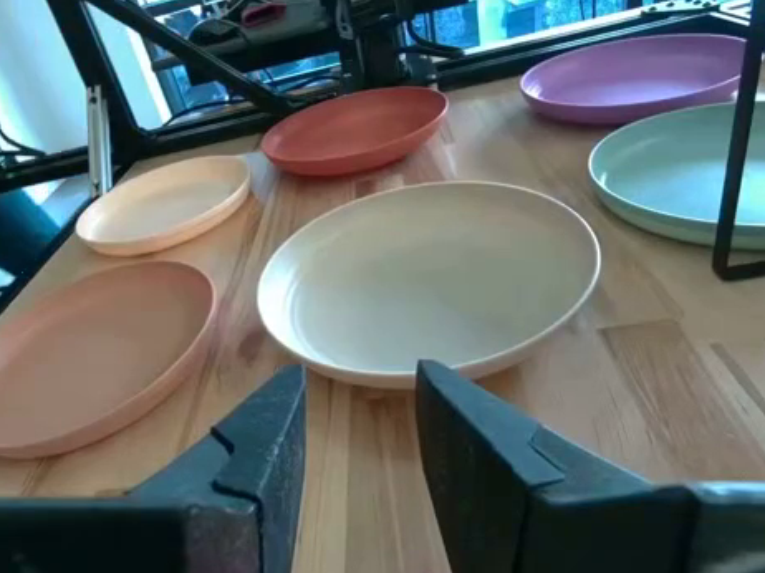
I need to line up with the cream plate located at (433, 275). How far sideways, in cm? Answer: That's 7.1 cm right.
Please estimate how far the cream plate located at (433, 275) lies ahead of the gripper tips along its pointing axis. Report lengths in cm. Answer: 24.4 cm more.
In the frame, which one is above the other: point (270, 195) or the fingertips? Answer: Point (270, 195) appears above the fingertips in the frame.
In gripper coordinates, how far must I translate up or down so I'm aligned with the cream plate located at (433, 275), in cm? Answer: Go 5.9 cm down.
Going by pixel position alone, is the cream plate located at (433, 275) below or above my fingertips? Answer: In the camera image, the cream plate located at (433, 275) is above the fingertips.
